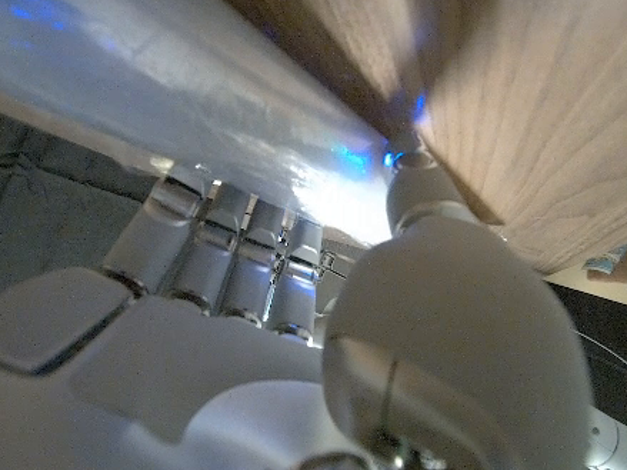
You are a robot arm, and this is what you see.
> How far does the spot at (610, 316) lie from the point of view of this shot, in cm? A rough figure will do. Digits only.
176
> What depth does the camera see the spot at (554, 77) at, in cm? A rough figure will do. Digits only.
10
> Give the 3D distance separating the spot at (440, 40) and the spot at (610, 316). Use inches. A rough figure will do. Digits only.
91
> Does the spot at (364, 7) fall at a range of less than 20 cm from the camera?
yes
